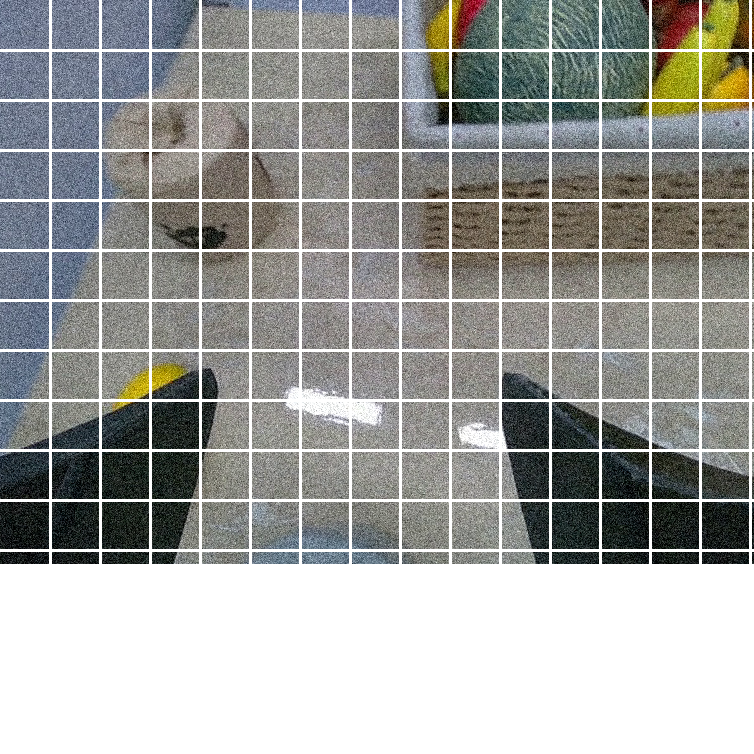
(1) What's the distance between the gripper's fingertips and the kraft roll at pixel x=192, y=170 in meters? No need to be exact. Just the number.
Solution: 0.27
